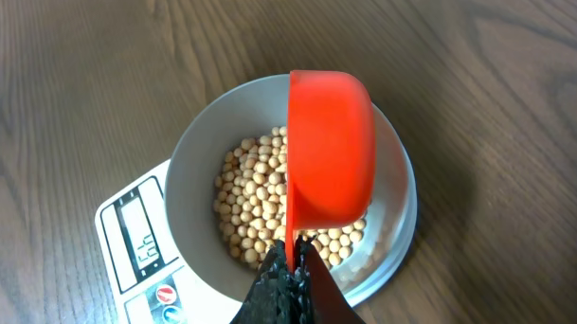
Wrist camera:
Is it the red scoop at <329, 148> or the bowl at <192, 172> that's farther from the camera?
The bowl.
Range to pixel <70, 61>?
329 mm.
Let me know whether pixel <215, 35> is farther from the camera than 230 mm. True or false?
True.
Which is closer: pixel <567, 63>, pixel <185, 36>?
Pixel <567, 63>.
What distance separates pixel <374, 21> from the camera?
285 mm.
How far back from the lens is pixel <506, 250>?
197 mm.
